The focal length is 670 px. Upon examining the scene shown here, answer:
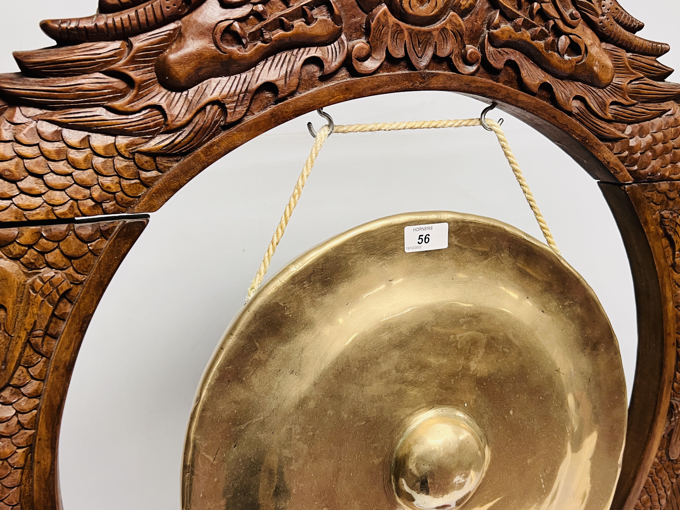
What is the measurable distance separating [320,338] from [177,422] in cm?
46

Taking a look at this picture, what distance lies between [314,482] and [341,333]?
16 cm

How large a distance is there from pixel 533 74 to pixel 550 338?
323 mm

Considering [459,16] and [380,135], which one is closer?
[459,16]

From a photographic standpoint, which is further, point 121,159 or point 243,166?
point 243,166

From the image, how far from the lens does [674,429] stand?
949 mm

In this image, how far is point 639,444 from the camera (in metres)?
0.95

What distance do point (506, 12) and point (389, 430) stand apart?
19.7 inches

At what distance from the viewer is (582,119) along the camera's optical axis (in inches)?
32.2

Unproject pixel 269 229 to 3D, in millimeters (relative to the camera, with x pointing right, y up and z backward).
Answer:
(-113, 41, -1077)

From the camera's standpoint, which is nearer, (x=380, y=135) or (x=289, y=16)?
(x=289, y=16)

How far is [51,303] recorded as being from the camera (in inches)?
25.1

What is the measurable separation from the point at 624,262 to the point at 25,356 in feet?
3.92

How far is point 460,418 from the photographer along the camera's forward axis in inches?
30.8

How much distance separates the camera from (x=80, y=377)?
1029 mm

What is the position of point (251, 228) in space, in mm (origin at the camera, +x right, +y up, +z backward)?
(-140, 42, -1077)

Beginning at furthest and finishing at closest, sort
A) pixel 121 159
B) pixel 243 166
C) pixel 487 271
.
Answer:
pixel 243 166
pixel 487 271
pixel 121 159

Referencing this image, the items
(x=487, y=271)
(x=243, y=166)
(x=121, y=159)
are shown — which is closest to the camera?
(x=121, y=159)

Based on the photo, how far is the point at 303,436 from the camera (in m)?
0.72

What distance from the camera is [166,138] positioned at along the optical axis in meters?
0.66

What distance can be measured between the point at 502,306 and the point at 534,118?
24 centimetres

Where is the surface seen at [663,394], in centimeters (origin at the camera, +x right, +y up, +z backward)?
(46, -20, -93)

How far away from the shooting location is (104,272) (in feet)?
2.16
